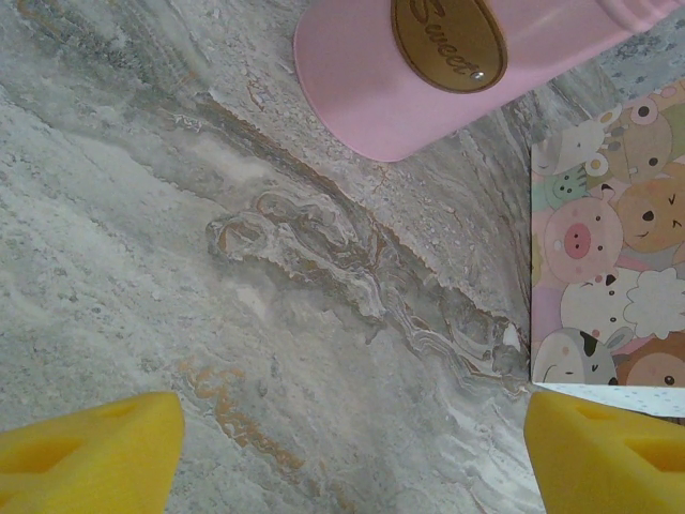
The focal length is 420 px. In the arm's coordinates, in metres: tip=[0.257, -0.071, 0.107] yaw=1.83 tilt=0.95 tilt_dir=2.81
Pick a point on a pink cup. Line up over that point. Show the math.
Pink cup: at (362, 90)
Spot straight below the gripper: (205, 401)
Offset right in the picture ≈ 0.050 m
Offset up in the picture ≈ 0.145 m
Picture right, in the arm's axes = (cos(yaw), sin(yaw)) = (cos(1.83), sin(1.83)) = (-0.256, 0.967)
Picture up, in the arm's axes = (-sin(yaw), cos(yaw)) = (-0.967, -0.256)
Move = offset right * picture right + offset up * picture up = 0.050 * (-0.256, 0.967) + 0.145 * (-0.967, -0.256) = (-0.153, 0.011) m
Goal = tip + move = (0.257, -0.071) + (-0.153, 0.011) = (0.104, -0.060) m
Length of the move = sqrt((-0.153)^2 + 0.011^2) = 0.153 m
Already lined up (within 0.02 m)? 0.153 >= 0.02, so no
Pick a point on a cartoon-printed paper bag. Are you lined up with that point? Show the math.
Cartoon-printed paper bag: at (607, 182)
Spot straight below the gripper: (205, 401)
Offset right in the picture ≈ 0.265 m
Offset up in the picture ≈ 0.151 m
Picture right, in the arm's axes = (cos(yaw), sin(yaw)) = (cos(1.83), sin(1.83)) = (-0.256, 0.967)
Picture up, in the arm's axes = (-sin(yaw), cos(yaw)) = (-0.967, -0.256)
Move = offset right * picture right + offset up * picture up = 0.265 * (-0.256, 0.967) + 0.151 * (-0.967, -0.256) = (-0.214, 0.218) m
Goal = tip + move = (0.257, -0.071) + (-0.214, 0.218) = (0.043, 0.147) m
Length of the move = sqrt((-0.214)^2 + 0.218^2) = 0.305 m
Lined up (within 0.02 m)? 0.305 >= 0.02, so no
